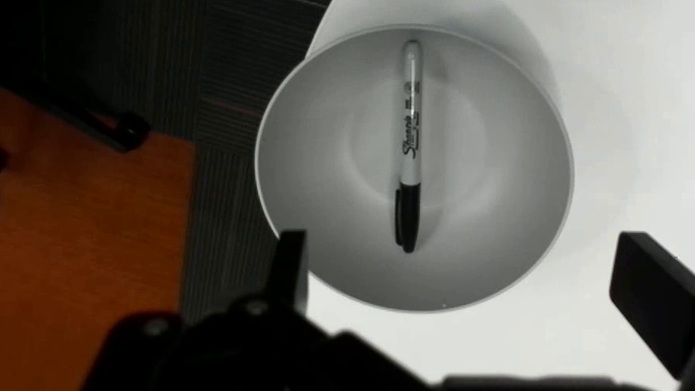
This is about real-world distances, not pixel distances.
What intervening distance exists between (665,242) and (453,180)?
0.458ft

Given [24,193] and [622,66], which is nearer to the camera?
[622,66]

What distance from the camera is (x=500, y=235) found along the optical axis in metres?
0.346

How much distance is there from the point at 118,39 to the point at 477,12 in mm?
997

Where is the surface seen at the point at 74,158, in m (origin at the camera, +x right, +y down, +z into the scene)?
(-0.610, -0.083, 1.275)

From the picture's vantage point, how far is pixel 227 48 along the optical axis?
43.30 inches

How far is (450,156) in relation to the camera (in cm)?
35.9

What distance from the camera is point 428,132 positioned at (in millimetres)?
355

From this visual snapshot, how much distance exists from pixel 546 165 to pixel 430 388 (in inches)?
9.91

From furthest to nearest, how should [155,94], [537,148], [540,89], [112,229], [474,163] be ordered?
1. [112,229]
2. [155,94]
3. [474,163]
4. [537,148]
5. [540,89]

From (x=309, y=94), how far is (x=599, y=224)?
7.98 inches

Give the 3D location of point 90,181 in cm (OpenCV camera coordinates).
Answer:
(-58.3, -3.2, 129.5)

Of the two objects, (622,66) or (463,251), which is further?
(463,251)

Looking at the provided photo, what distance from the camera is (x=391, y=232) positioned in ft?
1.242

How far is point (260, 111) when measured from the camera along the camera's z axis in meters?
1.144

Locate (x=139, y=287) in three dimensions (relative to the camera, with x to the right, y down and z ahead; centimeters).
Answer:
(-51.4, 22.8, 141.3)

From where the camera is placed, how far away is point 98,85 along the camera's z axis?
118.9 cm

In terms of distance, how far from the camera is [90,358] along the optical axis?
1566mm

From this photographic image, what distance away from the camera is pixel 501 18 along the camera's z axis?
318mm

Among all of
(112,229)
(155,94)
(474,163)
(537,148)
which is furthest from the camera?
(112,229)

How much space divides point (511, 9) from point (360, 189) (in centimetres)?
14.4

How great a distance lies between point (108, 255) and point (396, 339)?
113.5cm

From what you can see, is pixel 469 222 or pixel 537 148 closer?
pixel 537 148
